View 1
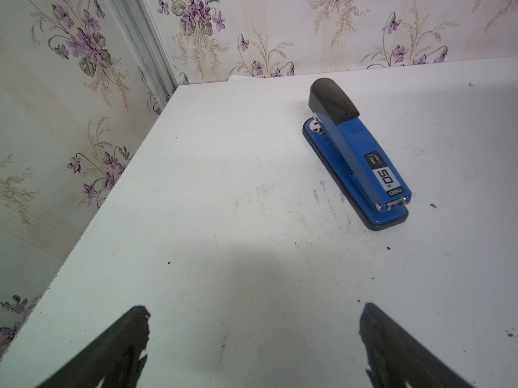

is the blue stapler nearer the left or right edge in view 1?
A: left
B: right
B: right
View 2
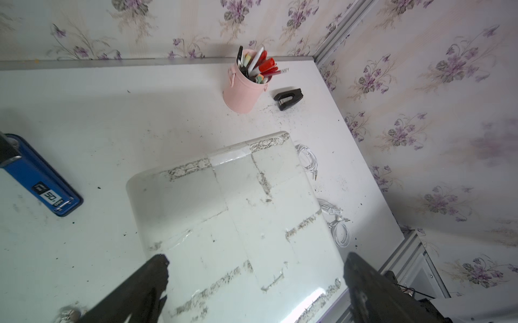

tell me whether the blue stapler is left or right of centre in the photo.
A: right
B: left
B: left
